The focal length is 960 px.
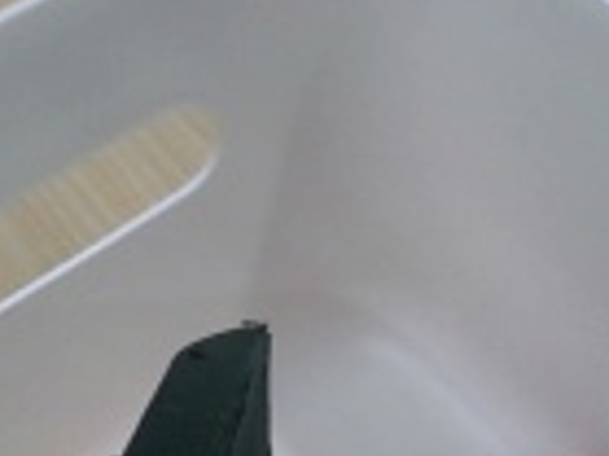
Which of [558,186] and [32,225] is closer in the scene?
[558,186]

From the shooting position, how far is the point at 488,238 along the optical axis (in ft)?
0.73

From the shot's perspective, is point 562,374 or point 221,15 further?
point 562,374

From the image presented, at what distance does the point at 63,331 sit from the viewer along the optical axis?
0.726 ft

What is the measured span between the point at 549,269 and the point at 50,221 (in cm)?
18.3

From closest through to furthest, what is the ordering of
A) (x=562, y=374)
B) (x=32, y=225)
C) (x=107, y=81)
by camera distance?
1. (x=107, y=81)
2. (x=562, y=374)
3. (x=32, y=225)

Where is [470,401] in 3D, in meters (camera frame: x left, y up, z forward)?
(-0.047, -0.049, 0.264)

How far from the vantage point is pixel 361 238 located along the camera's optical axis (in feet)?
0.83

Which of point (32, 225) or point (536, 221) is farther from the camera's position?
point (32, 225)

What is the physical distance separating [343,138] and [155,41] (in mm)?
57

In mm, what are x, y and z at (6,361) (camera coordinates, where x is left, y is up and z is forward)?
(66, -30, 215)

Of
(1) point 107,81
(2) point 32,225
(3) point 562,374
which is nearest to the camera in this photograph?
(1) point 107,81

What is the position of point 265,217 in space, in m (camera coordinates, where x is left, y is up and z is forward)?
(0.009, 0.002, 0.241)

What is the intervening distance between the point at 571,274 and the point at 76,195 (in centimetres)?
18.8

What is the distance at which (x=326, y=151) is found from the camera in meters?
0.23

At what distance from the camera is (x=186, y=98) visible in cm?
19.9

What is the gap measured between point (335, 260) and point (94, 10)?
11.1cm

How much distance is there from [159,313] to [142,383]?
0.03 m

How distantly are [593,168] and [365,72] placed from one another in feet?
0.18

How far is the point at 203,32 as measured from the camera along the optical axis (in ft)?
0.63

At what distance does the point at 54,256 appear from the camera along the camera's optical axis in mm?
320

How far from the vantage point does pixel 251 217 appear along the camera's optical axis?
0.24 meters

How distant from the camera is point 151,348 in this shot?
24.6 centimetres
